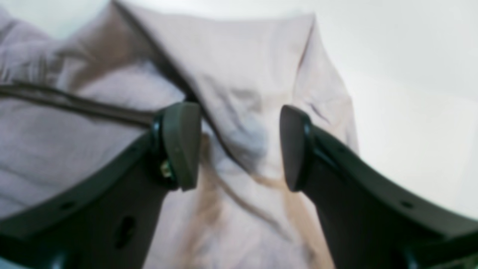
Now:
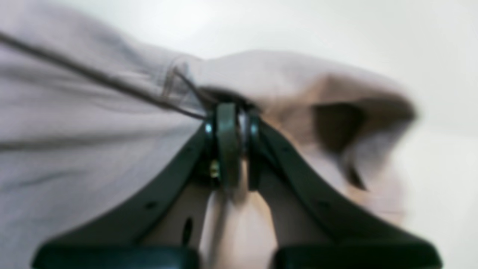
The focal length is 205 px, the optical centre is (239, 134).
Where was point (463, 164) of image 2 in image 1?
[460, 117]
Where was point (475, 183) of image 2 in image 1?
[470, 133]
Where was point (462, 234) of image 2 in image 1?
[460, 178]
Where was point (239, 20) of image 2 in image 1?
out of view
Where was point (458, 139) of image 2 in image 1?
[455, 94]
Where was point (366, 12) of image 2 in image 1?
out of view
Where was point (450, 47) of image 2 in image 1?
[447, 14]
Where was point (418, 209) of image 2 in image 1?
[423, 154]
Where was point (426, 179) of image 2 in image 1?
[429, 128]
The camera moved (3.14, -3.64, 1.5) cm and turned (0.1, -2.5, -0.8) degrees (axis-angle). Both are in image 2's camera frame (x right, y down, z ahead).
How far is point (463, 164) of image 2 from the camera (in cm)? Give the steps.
Match in image 1: (460, 117)
Lens distortion: too large to triangulate
Depth ≈ 15.8 cm
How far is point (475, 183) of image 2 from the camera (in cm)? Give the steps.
Match in image 1: (470, 133)
Lens distortion: too large to triangulate
Depth ≈ 15.9 cm
